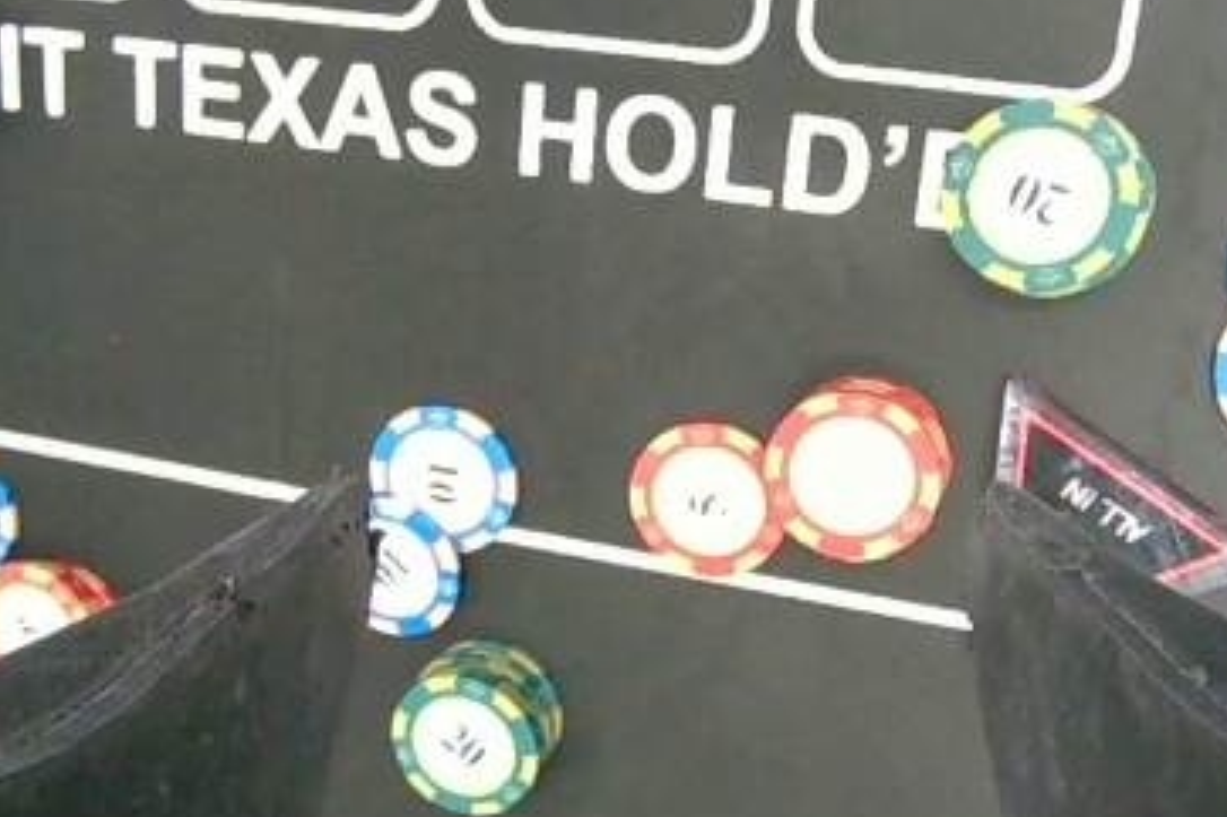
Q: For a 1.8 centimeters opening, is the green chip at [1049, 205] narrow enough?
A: no
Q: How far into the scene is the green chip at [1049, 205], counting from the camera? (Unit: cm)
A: 27.5 centimeters from the camera.
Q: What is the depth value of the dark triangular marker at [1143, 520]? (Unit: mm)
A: It's about 299 millimeters away.
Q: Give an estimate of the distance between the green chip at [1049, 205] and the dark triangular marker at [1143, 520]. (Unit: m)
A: Around 0.078 meters.
